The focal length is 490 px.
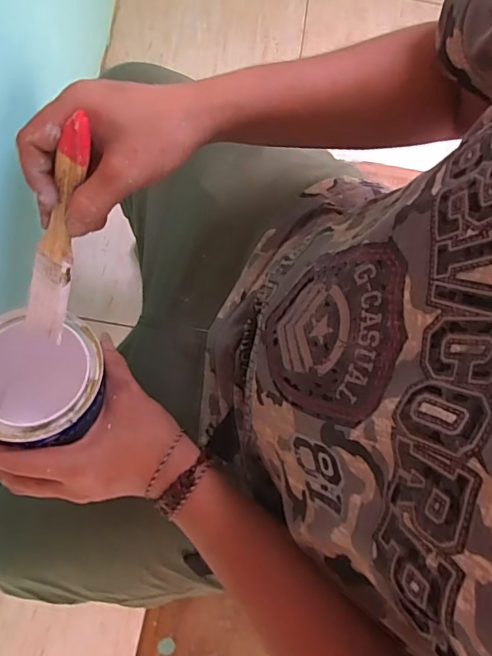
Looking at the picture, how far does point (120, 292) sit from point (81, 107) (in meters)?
0.648

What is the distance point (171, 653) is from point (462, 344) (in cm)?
47.8

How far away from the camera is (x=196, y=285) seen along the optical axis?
1.492 ft

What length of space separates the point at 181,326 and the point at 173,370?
41mm

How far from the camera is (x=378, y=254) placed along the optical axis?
0.274m

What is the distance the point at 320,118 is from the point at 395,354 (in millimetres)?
164

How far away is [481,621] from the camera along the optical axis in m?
0.184

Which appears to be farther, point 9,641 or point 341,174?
point 9,641

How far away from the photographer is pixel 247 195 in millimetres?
446

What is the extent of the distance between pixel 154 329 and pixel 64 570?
0.228 meters

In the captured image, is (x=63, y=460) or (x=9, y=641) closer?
(x=63, y=460)

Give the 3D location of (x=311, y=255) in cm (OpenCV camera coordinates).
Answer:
(4.5, -5.2, 35.1)

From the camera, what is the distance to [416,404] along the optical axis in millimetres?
223

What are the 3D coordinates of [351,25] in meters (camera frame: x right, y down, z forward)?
(0.220, -0.629, 0.977)

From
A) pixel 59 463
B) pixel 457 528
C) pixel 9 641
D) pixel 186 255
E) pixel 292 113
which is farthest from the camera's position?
pixel 9 641

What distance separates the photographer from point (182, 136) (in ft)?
0.912

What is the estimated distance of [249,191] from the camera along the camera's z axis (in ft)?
1.463

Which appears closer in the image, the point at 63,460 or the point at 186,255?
the point at 63,460

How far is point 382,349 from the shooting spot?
261mm

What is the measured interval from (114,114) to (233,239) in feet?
0.652

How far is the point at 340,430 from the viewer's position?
0.266 meters

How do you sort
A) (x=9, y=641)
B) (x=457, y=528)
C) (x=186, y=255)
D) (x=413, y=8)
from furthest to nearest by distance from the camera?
(x=413, y=8) > (x=9, y=641) > (x=186, y=255) > (x=457, y=528)

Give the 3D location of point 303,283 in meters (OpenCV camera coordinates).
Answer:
(0.037, -0.031, 0.331)
